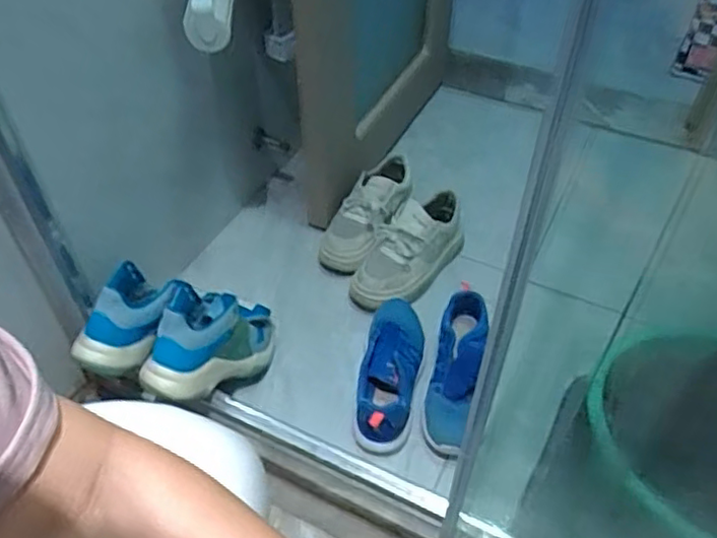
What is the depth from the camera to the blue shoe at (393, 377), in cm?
100.7
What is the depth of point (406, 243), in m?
1.095
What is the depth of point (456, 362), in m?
0.956
